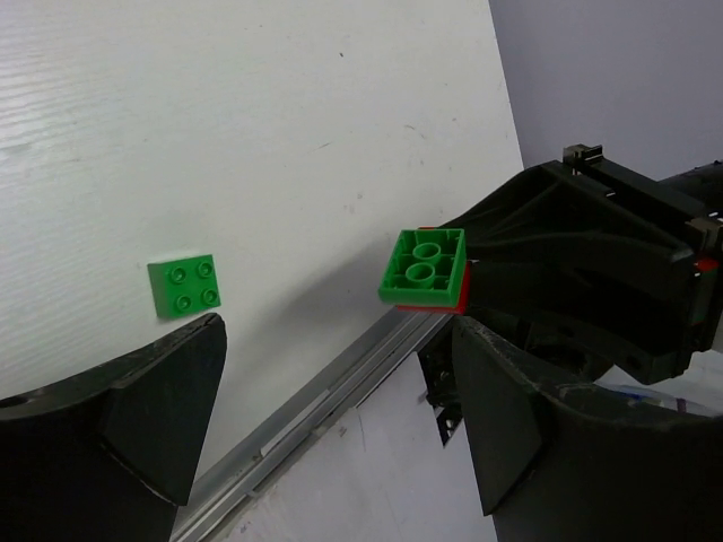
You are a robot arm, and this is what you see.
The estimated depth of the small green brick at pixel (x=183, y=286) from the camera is 24.9 cm.
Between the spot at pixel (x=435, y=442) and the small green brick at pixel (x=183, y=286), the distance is 32.3 cm.
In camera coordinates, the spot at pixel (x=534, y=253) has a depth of 20.5 cm.
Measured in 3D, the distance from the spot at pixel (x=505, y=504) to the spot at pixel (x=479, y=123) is 50.2 cm.
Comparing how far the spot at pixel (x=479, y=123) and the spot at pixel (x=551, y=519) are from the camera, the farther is the spot at pixel (x=479, y=123).
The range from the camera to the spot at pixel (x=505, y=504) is 9.6 cm.
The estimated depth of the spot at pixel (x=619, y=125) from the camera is 56.5 cm.
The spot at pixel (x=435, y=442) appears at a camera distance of 45.8 cm.
